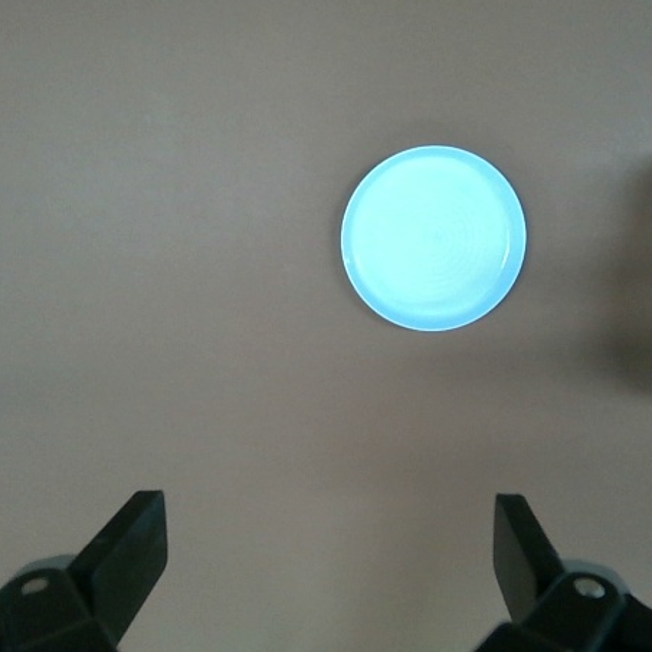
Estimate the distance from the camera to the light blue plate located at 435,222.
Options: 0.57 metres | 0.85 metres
0.57 metres
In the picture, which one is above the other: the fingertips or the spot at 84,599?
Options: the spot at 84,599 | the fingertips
the fingertips
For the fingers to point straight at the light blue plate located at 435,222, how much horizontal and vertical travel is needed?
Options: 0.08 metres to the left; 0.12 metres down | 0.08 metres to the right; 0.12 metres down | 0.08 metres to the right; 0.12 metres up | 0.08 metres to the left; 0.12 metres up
0.08 metres to the right; 0.12 metres up
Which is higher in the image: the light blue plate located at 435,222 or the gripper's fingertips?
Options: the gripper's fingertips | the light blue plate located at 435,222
the light blue plate located at 435,222
